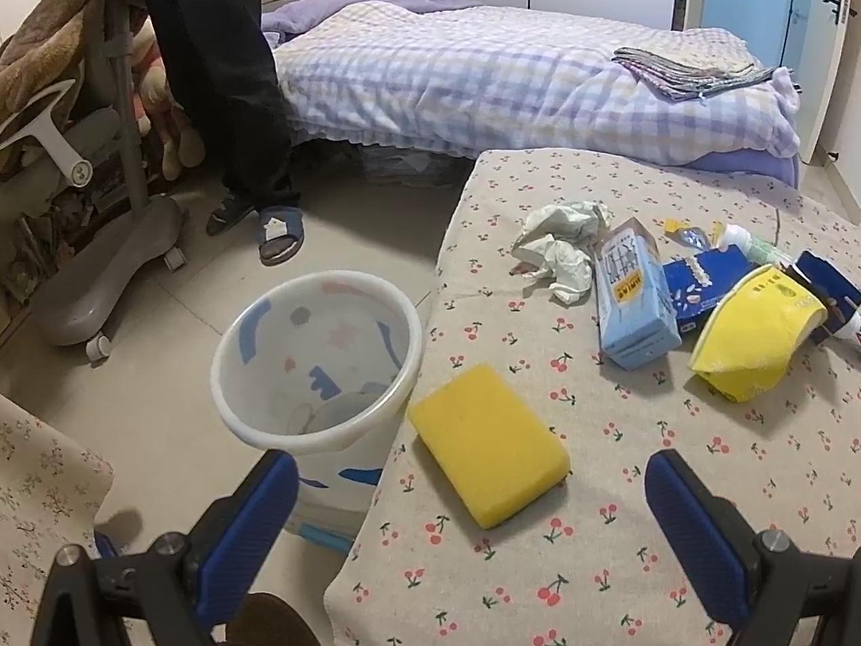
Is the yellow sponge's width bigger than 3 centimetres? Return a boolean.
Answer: True
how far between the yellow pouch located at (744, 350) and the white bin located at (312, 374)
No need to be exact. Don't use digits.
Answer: Forty-two centimetres.
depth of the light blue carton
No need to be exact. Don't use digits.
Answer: Twenty-five centimetres.
